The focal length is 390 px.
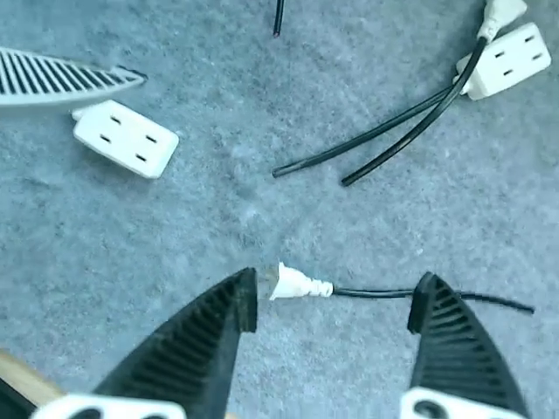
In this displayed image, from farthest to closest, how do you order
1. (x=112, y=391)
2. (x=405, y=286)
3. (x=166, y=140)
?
(x=405, y=286) > (x=166, y=140) > (x=112, y=391)

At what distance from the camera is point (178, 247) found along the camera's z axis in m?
0.24

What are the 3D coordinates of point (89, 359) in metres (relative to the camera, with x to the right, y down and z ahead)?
(-0.122, 0.090, 0.240)

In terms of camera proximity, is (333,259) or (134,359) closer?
(134,359)

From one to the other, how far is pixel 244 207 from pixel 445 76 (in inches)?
6.02

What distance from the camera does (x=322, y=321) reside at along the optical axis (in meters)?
0.26

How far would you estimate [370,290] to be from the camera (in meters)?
0.26

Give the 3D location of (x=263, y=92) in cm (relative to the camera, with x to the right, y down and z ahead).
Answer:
(-1.6, -7.2, 24.0)

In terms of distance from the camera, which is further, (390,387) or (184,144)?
(390,387)

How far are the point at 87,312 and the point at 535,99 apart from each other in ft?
1.03

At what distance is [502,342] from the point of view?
0.897 ft

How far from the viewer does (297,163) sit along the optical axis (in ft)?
0.80

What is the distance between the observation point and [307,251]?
0.822 feet

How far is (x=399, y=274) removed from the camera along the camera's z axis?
0.26 meters

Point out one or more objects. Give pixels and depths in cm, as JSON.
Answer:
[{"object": "loose plug", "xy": [296, 283], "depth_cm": 23.3}]

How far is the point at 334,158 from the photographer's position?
0.820 feet

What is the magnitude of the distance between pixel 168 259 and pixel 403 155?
162 mm

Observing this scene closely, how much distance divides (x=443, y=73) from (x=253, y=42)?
12.2 cm
